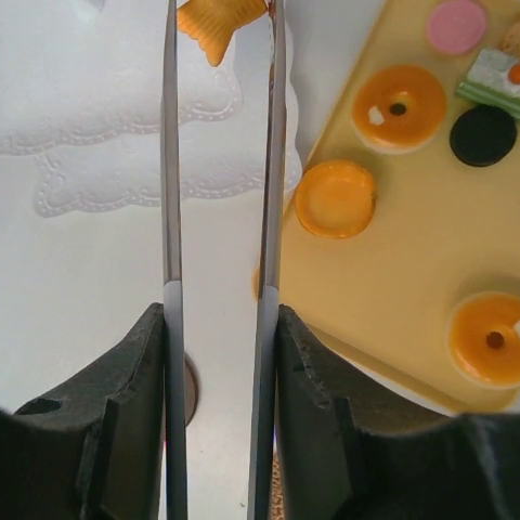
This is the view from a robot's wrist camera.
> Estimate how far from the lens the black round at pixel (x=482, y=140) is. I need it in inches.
It's roughly 14.1 in from the lens.
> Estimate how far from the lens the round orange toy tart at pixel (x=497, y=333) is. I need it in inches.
It's roughly 13.3 in from the lens.
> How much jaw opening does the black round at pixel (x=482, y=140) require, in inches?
About 1.9 in.
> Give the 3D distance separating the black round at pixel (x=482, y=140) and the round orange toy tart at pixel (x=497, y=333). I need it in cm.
Best guess: 14.7 cm.
